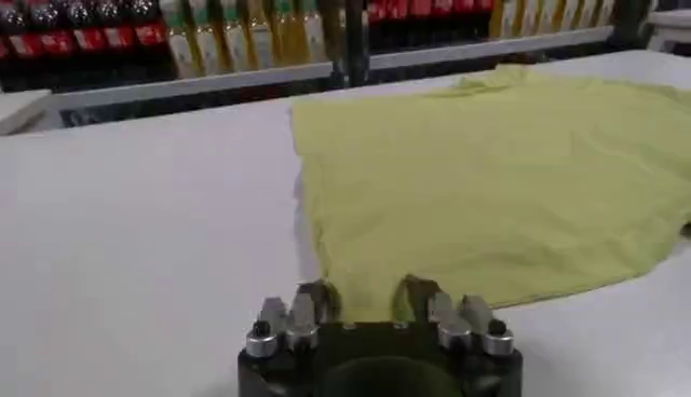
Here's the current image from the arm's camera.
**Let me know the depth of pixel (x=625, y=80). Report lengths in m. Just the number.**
0.552

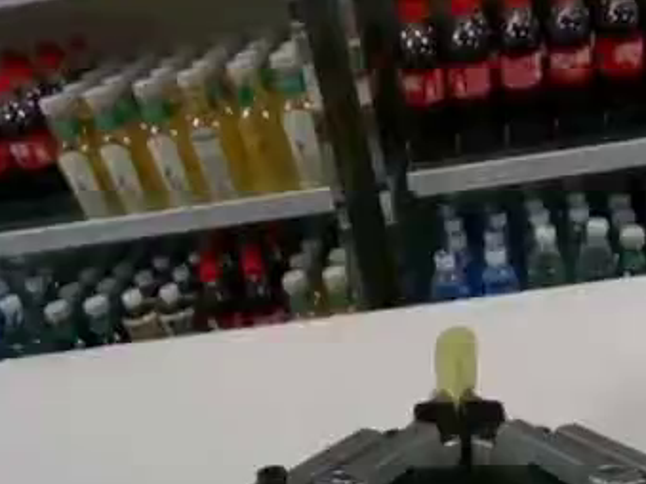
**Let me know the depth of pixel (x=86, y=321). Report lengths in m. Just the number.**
1.212

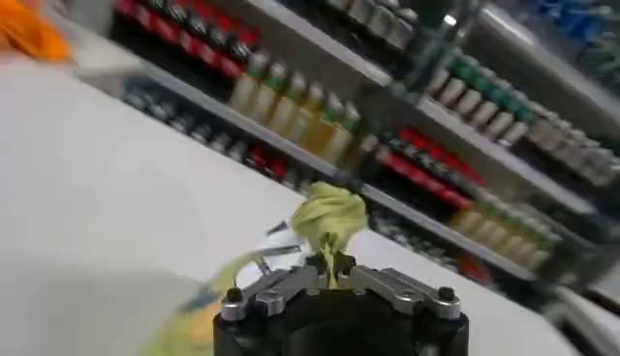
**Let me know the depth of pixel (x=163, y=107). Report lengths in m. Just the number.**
1.112

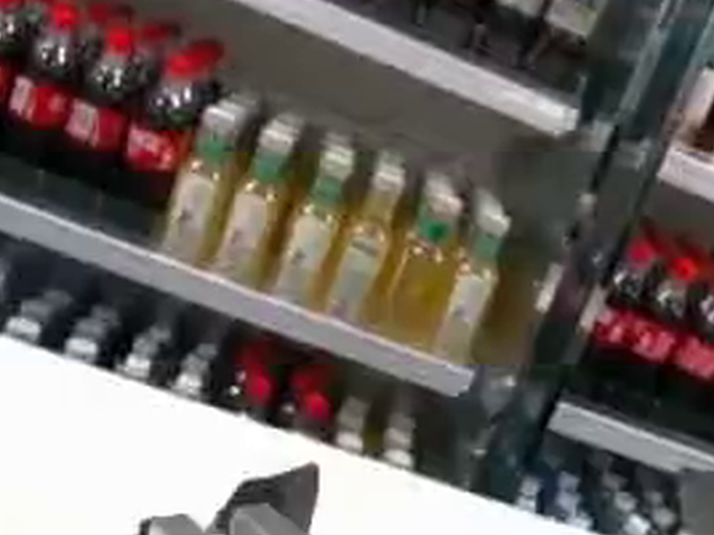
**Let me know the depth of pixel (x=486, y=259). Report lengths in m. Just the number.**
1.135

